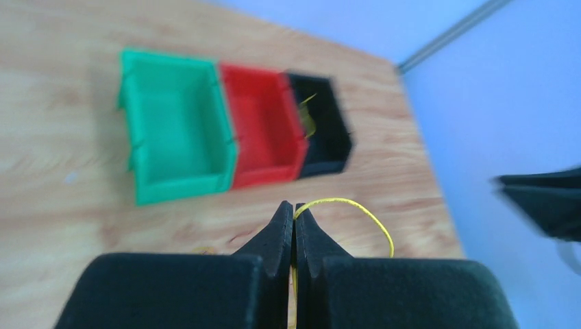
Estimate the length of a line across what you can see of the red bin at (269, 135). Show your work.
Physical size ~ 18.0 cm
Edge pixels: (260, 69), (272, 182)
Size in the image = sqrt((272 - 260)**2 + (182 - 69)**2) = 114 px
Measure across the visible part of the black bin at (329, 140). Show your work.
Physical size ~ 18.1 cm
Edge pixels: (316, 77), (327, 173)
Size in the image = sqrt((327 - 316)**2 + (173 - 77)**2) = 97 px
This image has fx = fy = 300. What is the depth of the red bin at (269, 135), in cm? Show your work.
Distance from the camera = focal length * physical size / size in the image = 300 * 18.0 / 114 = 47.4 cm
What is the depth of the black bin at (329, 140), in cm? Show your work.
Distance from the camera = focal length * physical size / size in the image = 300 * 18.1 / 97 = 56.0 cm
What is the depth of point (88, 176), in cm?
35.2
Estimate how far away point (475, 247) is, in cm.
82.2
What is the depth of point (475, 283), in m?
0.032
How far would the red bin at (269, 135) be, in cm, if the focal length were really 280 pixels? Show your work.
Distance from the camera = focal length * physical size / size in the image = 280 * 18.0 / 114 = 44.2 cm
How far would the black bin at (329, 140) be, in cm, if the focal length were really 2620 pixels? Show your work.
Distance from the camera = focal length * physical size / size in the image = 2620 * 18.1 / 97 = 488.9 cm
